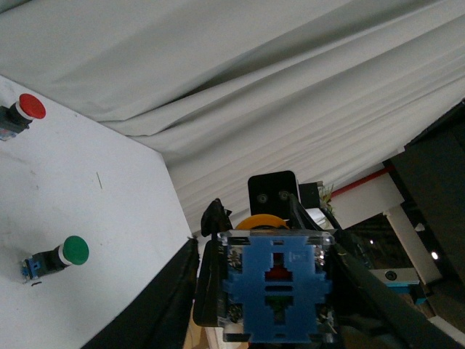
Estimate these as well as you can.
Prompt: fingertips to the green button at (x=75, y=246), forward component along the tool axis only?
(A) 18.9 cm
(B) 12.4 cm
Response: A

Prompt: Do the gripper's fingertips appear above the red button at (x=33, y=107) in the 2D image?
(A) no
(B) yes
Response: A

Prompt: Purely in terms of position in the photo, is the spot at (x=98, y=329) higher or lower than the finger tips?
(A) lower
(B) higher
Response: A

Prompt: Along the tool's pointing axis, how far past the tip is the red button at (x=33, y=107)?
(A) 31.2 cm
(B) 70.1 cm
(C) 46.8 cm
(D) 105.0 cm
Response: A

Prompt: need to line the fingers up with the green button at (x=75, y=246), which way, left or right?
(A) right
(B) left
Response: B

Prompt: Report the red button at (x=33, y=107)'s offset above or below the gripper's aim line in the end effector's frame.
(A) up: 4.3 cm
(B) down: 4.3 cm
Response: B

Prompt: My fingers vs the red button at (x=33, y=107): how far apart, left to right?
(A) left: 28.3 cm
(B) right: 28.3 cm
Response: A

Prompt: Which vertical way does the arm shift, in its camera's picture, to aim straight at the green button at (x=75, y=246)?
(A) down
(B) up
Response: A

